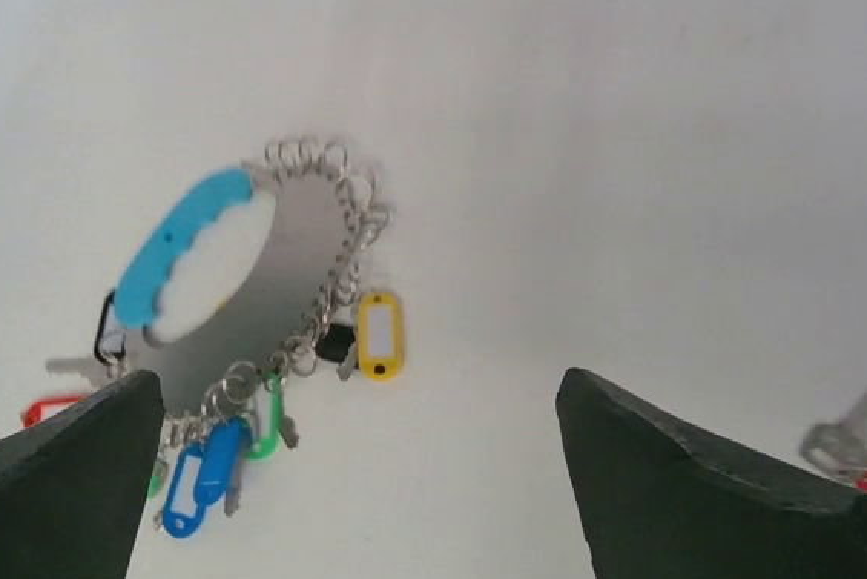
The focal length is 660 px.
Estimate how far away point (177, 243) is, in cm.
39.6
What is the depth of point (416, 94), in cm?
39.7
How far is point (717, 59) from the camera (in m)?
0.361
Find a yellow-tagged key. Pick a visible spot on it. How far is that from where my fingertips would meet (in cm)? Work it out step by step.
Where the fingertips would meet: at (358, 381), depth ≈ 14.9 cm
Yellow-tagged key: at (381, 357), depth ≈ 34.5 cm
Forward = object depth - fingertip depth = 34.5 - 14.9 = 19.6 cm
Right of the fingertips ≈ 0.9 cm
Down from the fingertips ≈ 1.0 cm
Total distance = sqrt(forward^2 + right^2 + down^2) = sqrt(19.6^2 + 0.9^2 + 1.0^2) = 19.6 cm
